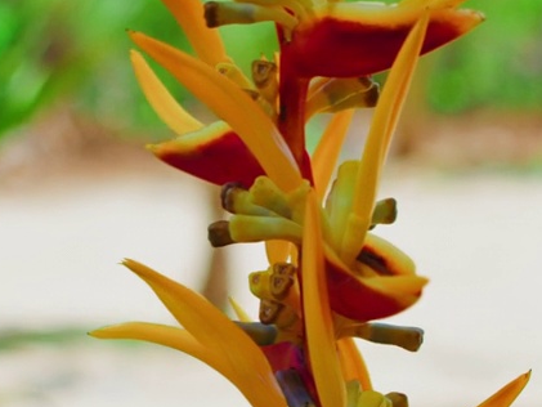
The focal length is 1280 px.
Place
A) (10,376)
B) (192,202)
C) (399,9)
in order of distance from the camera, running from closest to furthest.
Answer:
1. (399,9)
2. (10,376)
3. (192,202)

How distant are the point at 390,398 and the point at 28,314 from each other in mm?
5678

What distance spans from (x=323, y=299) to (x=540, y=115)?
1253cm

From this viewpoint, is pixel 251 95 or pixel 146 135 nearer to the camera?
pixel 251 95

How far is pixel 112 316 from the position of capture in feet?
18.4

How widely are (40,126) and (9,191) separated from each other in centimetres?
125

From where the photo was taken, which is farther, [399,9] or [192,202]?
[192,202]

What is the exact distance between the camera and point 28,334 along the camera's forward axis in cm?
116

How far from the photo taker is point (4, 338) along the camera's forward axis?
1.17 metres

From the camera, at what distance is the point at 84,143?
10764mm

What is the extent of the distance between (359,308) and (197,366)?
4.74 m

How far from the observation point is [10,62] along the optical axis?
1104mm

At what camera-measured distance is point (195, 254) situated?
6991 mm

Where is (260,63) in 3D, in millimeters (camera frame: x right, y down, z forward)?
(-2, -27, 253)

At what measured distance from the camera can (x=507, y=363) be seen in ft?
16.4

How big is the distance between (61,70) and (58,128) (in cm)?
976

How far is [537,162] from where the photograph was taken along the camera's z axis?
1078 cm

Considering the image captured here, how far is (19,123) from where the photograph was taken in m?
1.06

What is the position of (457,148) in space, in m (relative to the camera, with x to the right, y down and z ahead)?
(1.62, -0.48, 11.31)

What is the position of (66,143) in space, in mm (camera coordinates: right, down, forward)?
(-1713, -500, 10671)

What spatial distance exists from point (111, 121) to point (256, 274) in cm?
1102

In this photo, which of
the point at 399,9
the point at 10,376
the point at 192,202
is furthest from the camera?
the point at 192,202
